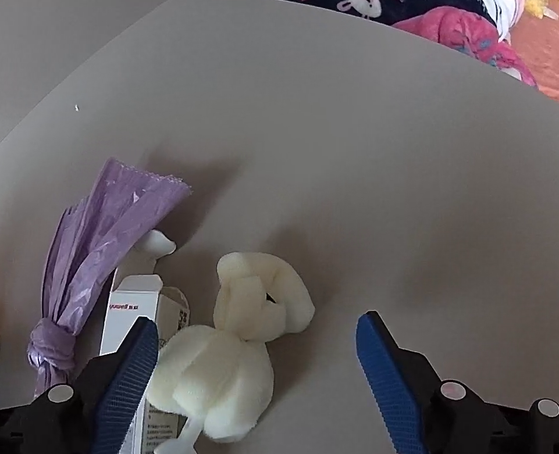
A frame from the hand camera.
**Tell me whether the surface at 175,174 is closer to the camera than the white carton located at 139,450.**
No

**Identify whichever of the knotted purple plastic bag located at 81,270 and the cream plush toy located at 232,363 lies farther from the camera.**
The knotted purple plastic bag

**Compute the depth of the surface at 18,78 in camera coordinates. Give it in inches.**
9.8 in

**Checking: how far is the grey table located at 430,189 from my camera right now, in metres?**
0.169 m

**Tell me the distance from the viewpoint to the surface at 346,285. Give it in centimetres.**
15.4 cm

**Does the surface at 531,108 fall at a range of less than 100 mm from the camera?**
No

